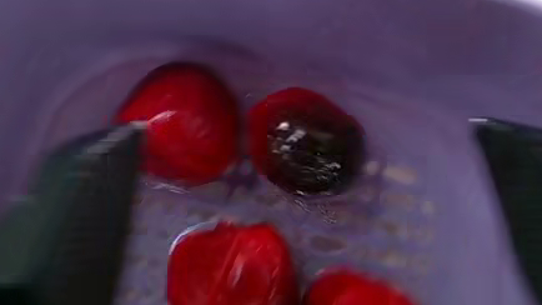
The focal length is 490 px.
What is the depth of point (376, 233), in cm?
13.8
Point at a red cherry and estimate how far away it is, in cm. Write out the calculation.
Pixel: (232, 283)
Endpoints: (166, 290), (297, 290)
Size in pixels = 297 − 166 = 131 px
Actual size ≈ 3.3 cm
Depth = focal length × actual size / size in pixels = 490 × 3.3 / 131 = 12.3 cm
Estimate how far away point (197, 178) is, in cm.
13.3
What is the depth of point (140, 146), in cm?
9.7
